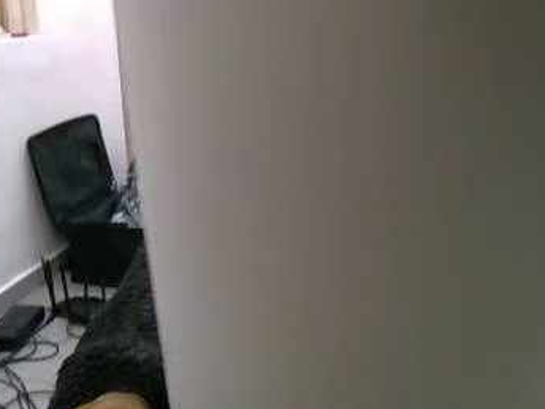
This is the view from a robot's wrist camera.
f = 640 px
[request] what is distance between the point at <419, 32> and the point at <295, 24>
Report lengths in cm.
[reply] 0.9
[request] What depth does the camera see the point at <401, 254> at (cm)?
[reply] 4.9
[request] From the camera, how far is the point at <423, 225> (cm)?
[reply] 4.8
